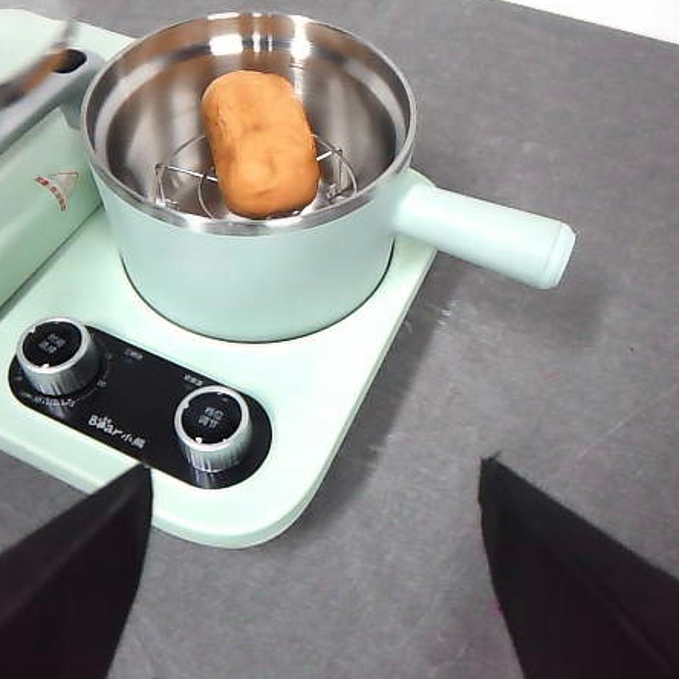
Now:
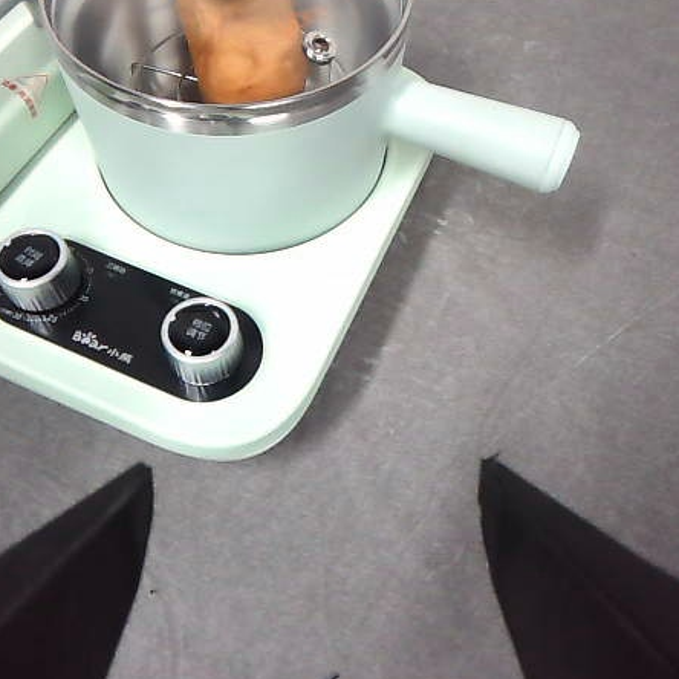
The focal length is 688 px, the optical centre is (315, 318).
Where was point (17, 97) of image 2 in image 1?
[49, 192]
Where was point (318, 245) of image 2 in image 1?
[327, 335]
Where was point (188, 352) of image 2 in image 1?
[199, 439]
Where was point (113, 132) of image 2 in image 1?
[137, 228]
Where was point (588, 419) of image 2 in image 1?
[590, 513]
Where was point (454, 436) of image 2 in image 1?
[458, 527]
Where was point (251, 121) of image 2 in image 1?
[267, 224]
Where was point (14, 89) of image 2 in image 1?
[46, 185]
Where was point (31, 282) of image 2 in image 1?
[52, 368]
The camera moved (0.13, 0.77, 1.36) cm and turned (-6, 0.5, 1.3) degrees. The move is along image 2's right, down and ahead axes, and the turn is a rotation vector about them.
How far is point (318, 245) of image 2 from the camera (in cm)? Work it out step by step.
Same point in image 1: (327, 335)
Lens distortion: small
With the camera's turn undone = (327, 335) rotated by (6, -0.5, -1.3) degrees = (321, 263)
Disparity in y = 263 − 245 = 18 px
Pixels from centre = 263 − 318 = -55 px
Depth = (focal length × move down − pixels from centre × move ahead) ÷ disparity = (688 × 0.77 − (-55) × 1.36) ÷ 18 = (529.76 − (-74.8)) ÷ 18 = 604.56 ÷ 18 = 33.6 cm
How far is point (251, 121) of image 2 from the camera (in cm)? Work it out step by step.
Same point in image 1: (267, 224)
Lens distortion: small
With the camera's turn undone = (267, 224) rotated by (6, -0.5, -1.3) degrees = (257, 150)
Disparity in y = 150 − 121 = 29 px
Pixels from centre = 150 − 318 = -168 px
Depth = (focal length × move down − pixels from centre × move ahead) ÷ disparity = (688 × 0.77 − (-168) × 1.36) ÷ 29 = (529.76 − (-228.48)) ÷ 29 = 758.24 ÷ 29 = 26.1 cm
